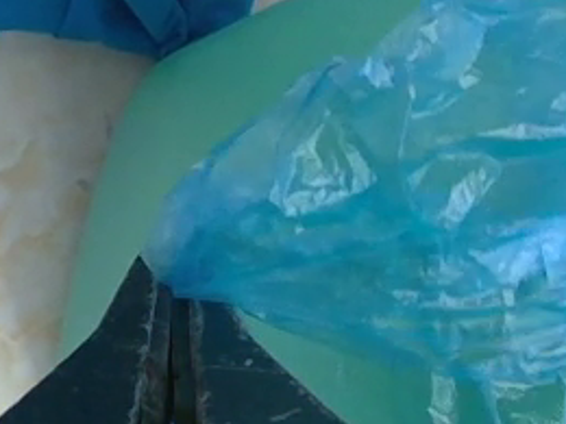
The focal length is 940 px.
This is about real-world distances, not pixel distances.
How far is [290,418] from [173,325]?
0.110ft

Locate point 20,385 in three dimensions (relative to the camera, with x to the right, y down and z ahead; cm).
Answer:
(-10.0, 6.6, 35.1)

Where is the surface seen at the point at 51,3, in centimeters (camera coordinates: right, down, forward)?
(-8.6, -7.7, 33.5)

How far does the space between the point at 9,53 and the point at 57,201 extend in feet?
0.196

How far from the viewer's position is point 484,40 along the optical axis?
173mm

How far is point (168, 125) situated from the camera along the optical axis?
0.327 meters

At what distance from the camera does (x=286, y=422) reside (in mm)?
88

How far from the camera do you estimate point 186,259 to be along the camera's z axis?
0.136 metres

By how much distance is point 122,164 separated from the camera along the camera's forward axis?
34.8cm

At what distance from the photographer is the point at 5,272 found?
0.347m

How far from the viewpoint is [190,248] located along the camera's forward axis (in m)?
0.137

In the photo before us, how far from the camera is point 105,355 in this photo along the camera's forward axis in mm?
104

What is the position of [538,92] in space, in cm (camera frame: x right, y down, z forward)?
(4.5, -2.2, 17.3)

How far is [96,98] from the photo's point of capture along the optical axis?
36.6 centimetres

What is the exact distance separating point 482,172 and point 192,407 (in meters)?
0.091
